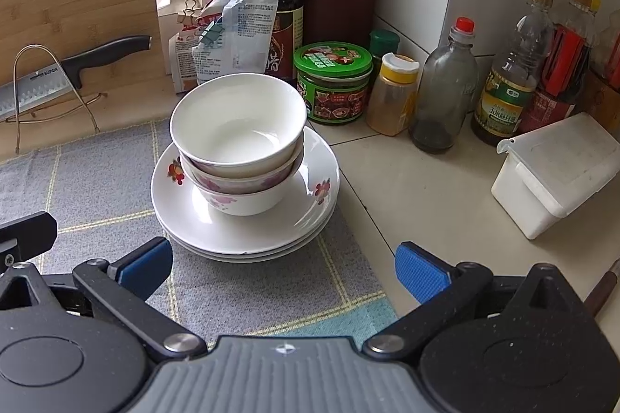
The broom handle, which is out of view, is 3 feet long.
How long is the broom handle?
The broom handle is 3 feet long.
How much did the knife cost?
I can't tell the knife's price from the photo.
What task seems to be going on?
Handling stacked dishes
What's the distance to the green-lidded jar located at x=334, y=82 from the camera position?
407 mm
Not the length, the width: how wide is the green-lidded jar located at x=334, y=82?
90 mm
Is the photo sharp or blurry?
The photo is fairly sharp, with most objects clearly visible.
